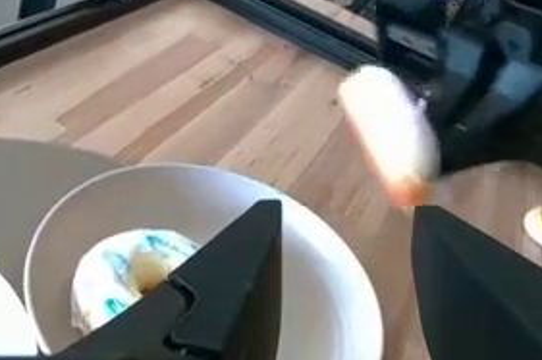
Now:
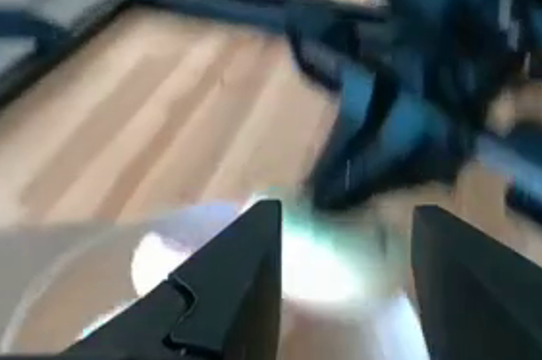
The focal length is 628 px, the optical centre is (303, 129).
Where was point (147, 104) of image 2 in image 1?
[183, 75]
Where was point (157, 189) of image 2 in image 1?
[177, 148]
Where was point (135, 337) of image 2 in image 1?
on the gripper
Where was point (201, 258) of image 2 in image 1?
on the gripper
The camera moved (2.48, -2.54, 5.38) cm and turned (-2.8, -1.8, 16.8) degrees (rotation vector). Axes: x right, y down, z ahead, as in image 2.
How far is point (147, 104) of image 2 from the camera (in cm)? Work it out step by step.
Match in image 1: (183, 75)
Lens distortion: small
Corrected for the turn = (183, 75) rotated by (2.8, 1.8, -16.8) degrees = (188, 79)
Disparity in x = 188 - 147 = 41 px
Pixels from centre = 188 - 303 = -115 px
Depth = (focal length * move right - pixels from centre * move ahead) / disparity = (628 * 2.48 - (-115) * 5.38) / 41 = (1557.44 - (-618.7)) / 41 = 2176.14 / 41 = 53.1 cm
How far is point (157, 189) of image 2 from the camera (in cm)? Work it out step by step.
Match in image 1: (177, 148)
Lens distortion: small
Corrected for the turn = (177, 148) rotated by (2.8, 1.8, -16.8) degrees = (204, 150)
Disparity in x = 204 - 157 = 47 px
Pixels from centre = 204 - 303 = -99 px
Depth = (focal length * move right - pixels from centre * move ahead) / disparity = (628 * 2.48 - (-99) * 5.38) / 47 = (1557.44 - (-532.62)) / 47 = 2090.06 / 47 = 44.5 cm
